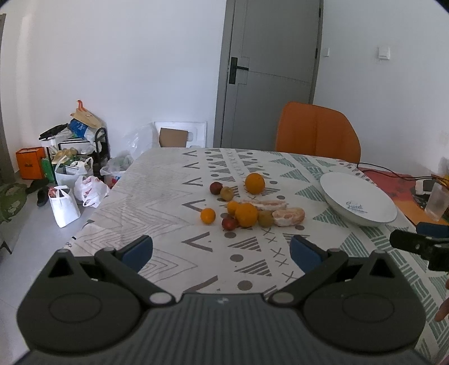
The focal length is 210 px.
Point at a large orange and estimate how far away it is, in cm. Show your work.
Location: (245, 212)
Edges: (246, 202), (246, 227)
Size in pixels = 227 - 202 = 25 px
Physical size: about 4.0 cm
Distance = focal length * physical size / size in pixels = 210 * 4.0 / 25 = 33.6 cm
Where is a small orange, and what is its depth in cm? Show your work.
Location: (254, 183)
Edges: (252, 172), (257, 194)
Size in pixels = sqrt((257 - 252)^2 + (194 - 172)^2) = 23 px
Physical size: about 4.4 cm
Distance = focal length * physical size / size in pixels = 210 * 4.4 / 23 = 40.2 cm
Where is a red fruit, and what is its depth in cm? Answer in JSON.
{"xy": [228, 223], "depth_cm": 32.0}
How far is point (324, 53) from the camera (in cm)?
141.9
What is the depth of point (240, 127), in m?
1.804
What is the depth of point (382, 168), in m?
0.730
